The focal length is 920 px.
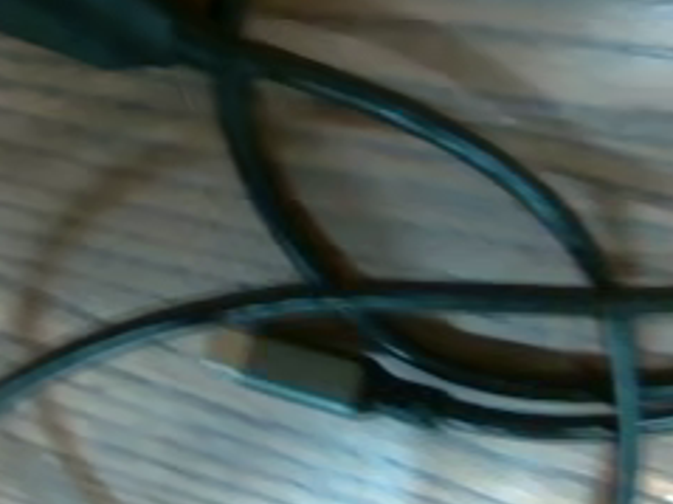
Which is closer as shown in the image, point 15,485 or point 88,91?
point 88,91

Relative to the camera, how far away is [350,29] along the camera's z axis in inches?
5.55

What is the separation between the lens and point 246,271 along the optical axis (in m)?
0.16

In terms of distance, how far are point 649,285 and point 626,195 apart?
16 mm

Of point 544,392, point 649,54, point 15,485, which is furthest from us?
point 15,485

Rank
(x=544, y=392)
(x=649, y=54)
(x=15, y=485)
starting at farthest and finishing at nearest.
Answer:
1. (x=15, y=485)
2. (x=544, y=392)
3. (x=649, y=54)

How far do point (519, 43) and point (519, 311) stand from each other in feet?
0.14

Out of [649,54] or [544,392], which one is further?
[544,392]

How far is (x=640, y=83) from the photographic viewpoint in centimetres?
13.8

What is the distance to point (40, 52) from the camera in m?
0.15

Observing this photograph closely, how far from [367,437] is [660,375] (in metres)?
0.05

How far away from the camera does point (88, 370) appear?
0.17m

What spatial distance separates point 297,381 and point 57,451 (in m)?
0.06

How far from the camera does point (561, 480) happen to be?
0.17 metres

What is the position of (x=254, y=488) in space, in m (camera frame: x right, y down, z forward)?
(-0.016, 0.047, 0.177)

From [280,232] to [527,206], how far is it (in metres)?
0.04

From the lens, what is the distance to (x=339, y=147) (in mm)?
148

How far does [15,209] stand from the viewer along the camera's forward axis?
0.525ft

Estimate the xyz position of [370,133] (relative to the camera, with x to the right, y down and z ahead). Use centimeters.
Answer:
(0.5, -1.8, 14.7)

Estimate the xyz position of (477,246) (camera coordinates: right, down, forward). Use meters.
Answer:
(0.023, -0.001, 0.152)

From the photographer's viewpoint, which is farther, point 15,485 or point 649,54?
point 15,485

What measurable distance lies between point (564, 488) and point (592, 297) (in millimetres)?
41

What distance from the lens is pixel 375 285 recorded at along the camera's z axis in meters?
0.16
